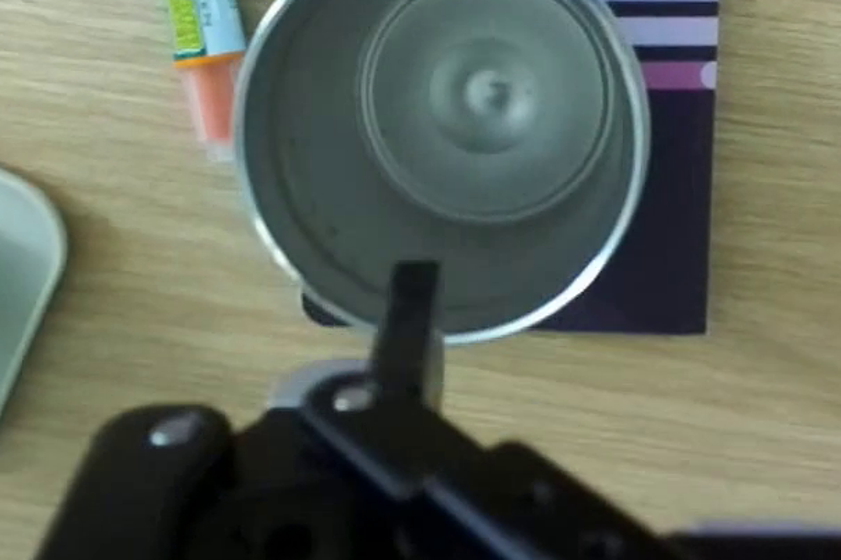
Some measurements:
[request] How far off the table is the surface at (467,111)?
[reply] 5.1 cm.
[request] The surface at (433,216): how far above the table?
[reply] 6.2 cm.
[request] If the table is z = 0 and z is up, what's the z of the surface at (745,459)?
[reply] 0.0 cm.
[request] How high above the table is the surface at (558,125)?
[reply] 5.1 cm.
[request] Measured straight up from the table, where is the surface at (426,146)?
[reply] 5.6 cm.
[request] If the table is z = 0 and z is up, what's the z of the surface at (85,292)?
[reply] 0.0 cm.
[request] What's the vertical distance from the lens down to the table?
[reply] 33.0 cm.
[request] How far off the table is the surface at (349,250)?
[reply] 9.1 cm.
